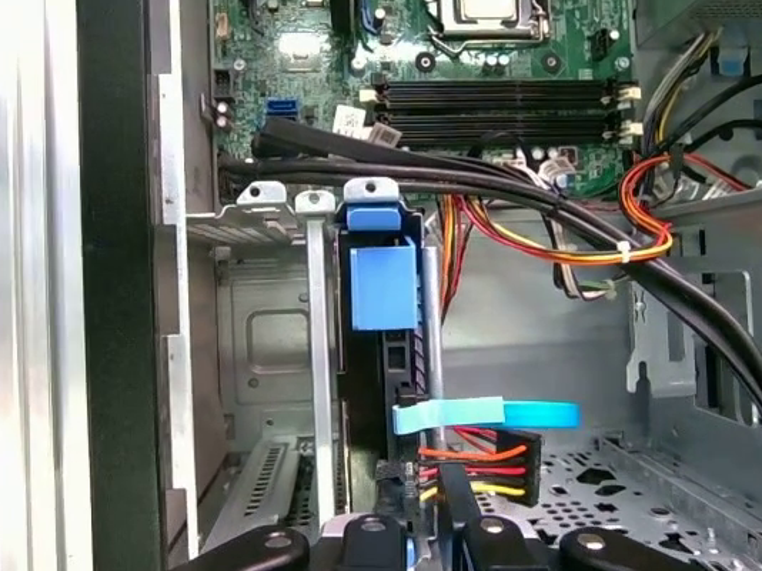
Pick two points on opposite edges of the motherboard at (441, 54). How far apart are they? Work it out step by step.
Real size ~ 24.4 cm
Edge pixels: (213, 54), (631, 54)
Apparent size = 631 - 213 = 418 px
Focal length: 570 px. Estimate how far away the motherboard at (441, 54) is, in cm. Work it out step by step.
Depth = focal length * real size / apparent size = 570 * 24.4 / 418 = 33.3 cm
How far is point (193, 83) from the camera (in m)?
0.279
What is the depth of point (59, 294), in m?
0.321
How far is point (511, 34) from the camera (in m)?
0.326
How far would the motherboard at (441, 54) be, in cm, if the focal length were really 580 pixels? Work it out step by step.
Depth = focal length * real size / apparent size = 580 * 24.4 / 418 = 33.9 cm
